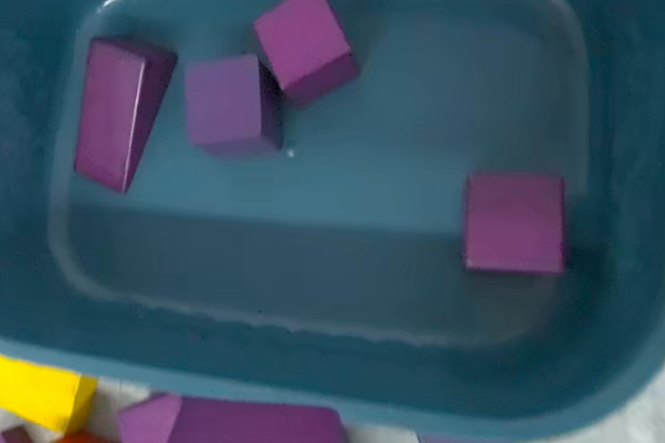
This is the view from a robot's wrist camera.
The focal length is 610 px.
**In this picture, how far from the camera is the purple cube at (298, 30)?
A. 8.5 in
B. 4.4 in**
A

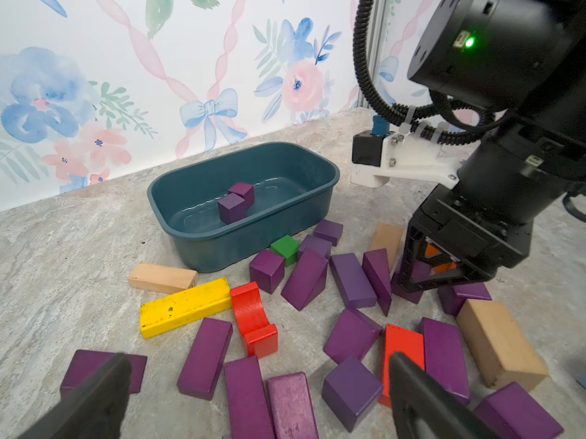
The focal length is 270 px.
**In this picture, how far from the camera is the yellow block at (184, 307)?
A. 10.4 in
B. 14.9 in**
A

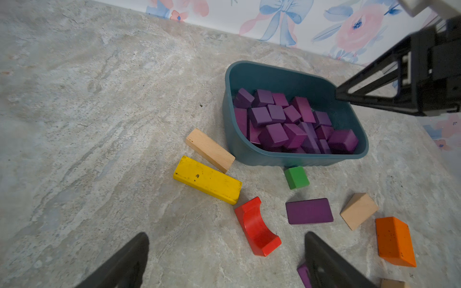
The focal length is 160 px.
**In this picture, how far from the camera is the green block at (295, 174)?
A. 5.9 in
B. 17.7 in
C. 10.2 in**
C

